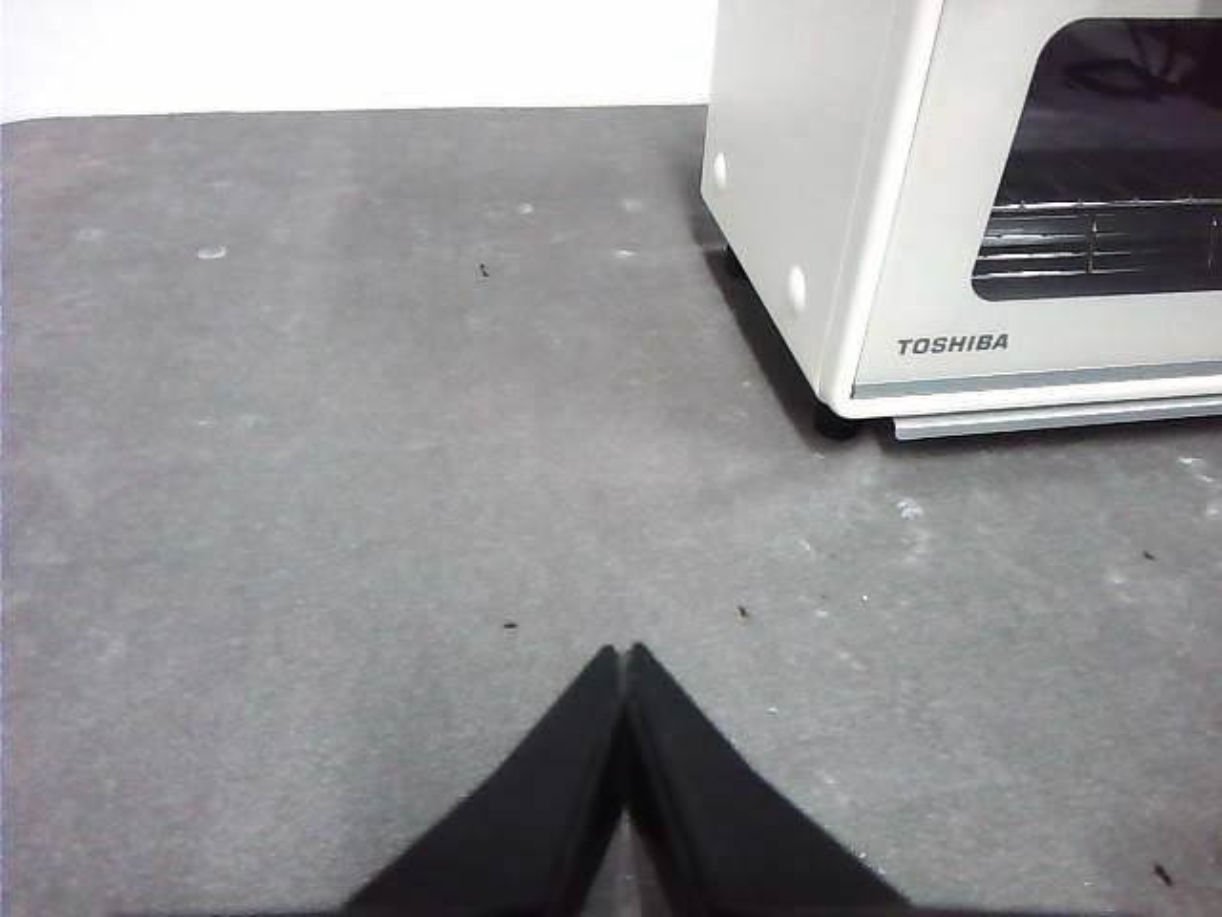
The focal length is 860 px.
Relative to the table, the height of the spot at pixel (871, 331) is 61 millimeters.
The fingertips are 108 millimeters off the table.
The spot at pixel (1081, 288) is 72 millimeters above the table.
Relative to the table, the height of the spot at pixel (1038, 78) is 143 millimeters.
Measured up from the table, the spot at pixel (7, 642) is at 0 millimeters.
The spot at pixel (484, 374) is 0 millimeters above the table.
